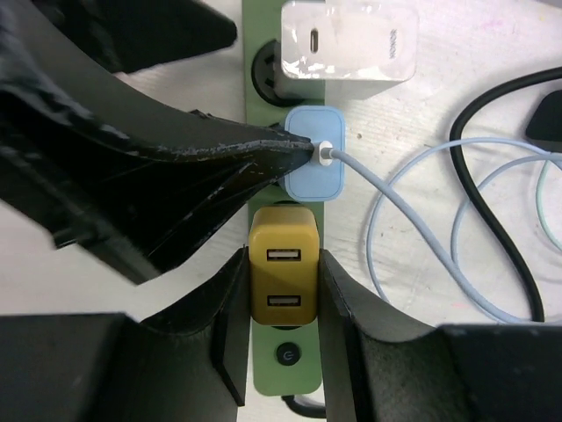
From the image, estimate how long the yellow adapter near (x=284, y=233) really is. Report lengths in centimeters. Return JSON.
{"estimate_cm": 4.7}
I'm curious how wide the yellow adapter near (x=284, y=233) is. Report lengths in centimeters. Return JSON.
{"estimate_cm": 2.4}
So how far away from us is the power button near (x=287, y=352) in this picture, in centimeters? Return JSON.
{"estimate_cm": 20.4}
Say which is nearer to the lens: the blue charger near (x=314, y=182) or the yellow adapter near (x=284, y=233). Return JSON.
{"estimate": "yellow adapter"}
